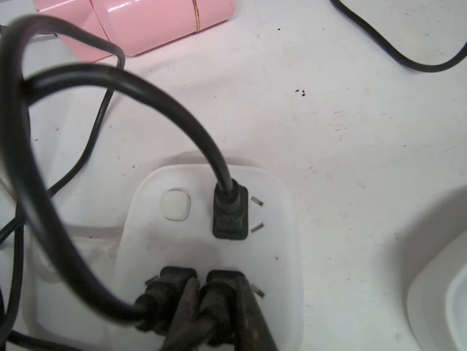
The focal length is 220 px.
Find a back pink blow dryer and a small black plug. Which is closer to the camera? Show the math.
Back pink blow dryer: at (141, 7), depth ≈ 18.0 cm
Small black plug: at (236, 232), depth ≈ 11.5 cm
Depths: 11.5 < 18.0
Closer: small black plug
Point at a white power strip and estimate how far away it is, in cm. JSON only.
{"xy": [161, 242], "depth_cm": 12.1}
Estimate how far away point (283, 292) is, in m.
0.107
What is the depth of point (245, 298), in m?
0.080
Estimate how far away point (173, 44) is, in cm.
22.5
